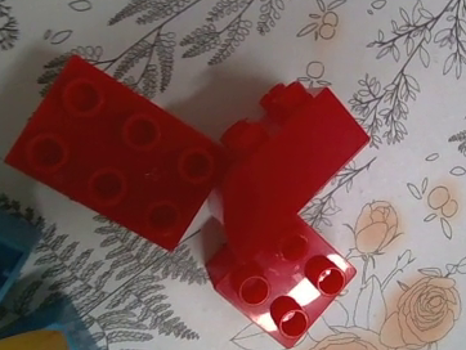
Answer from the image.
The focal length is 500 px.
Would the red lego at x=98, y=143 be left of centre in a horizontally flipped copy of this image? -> no
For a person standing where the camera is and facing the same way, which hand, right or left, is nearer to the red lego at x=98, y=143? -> left
